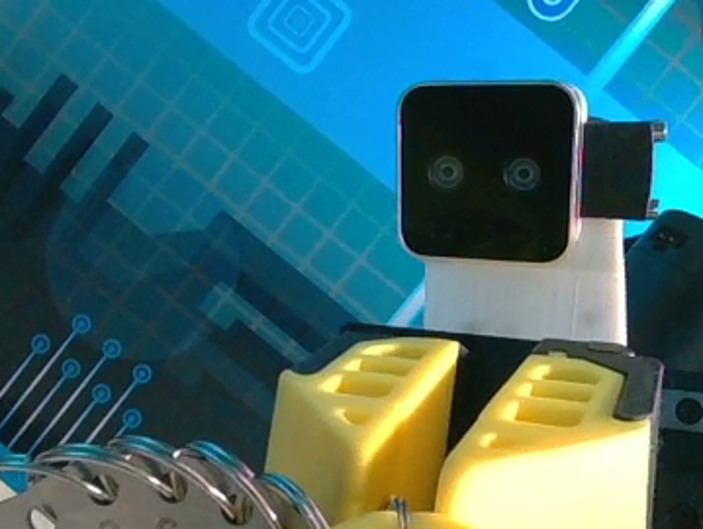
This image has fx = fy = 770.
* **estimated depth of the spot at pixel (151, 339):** 717 mm
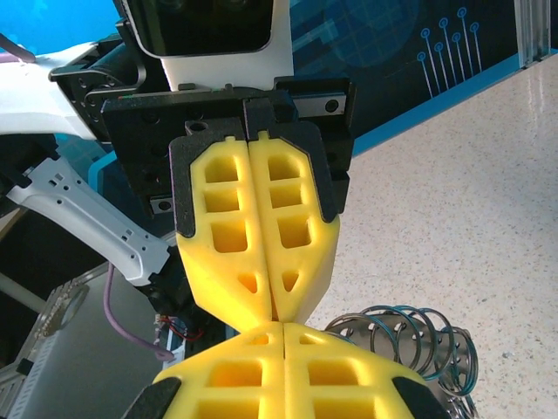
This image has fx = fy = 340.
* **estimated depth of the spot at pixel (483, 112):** 618 mm
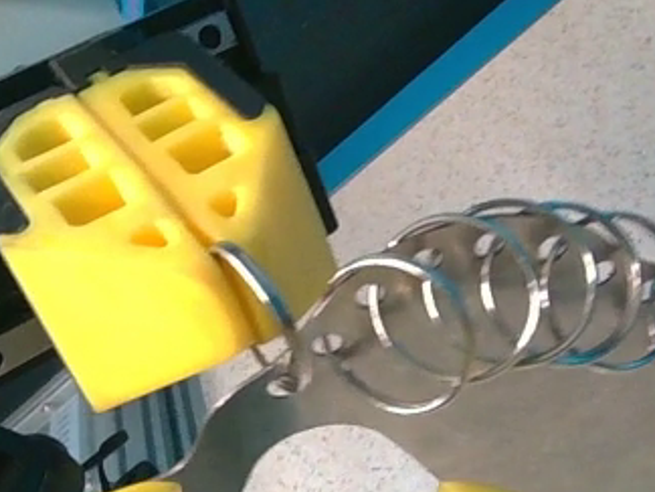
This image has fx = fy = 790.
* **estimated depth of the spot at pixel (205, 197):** 119 mm
